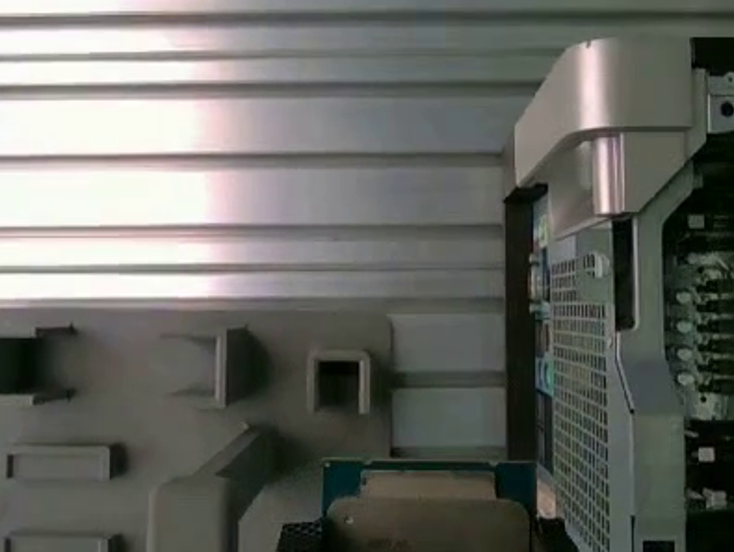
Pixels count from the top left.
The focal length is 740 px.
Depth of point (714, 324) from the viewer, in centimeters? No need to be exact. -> 37 cm
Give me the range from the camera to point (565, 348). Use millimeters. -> 315 mm
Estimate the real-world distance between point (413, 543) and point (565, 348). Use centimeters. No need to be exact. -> 18 cm
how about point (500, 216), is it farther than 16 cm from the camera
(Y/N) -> Y
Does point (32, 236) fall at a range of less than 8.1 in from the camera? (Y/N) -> N
